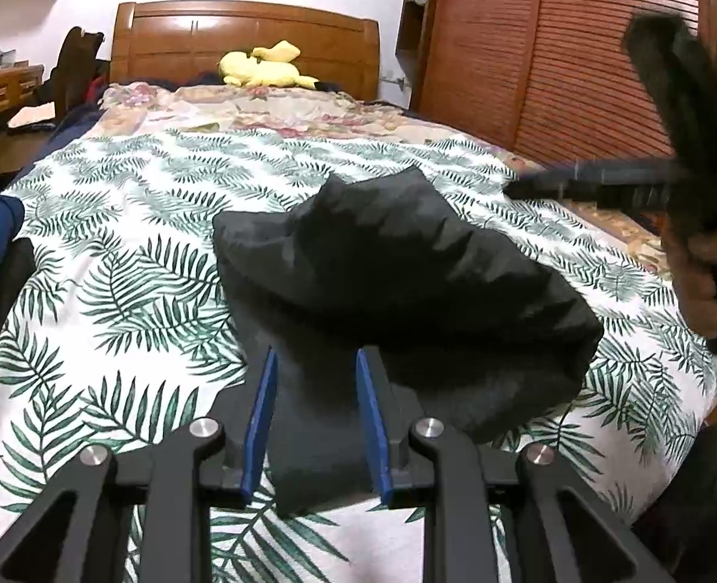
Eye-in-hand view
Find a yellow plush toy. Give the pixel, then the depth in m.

column 264, row 64, 1.476m

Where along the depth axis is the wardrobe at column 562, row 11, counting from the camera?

0.855m

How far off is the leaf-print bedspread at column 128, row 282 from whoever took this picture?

0.305m

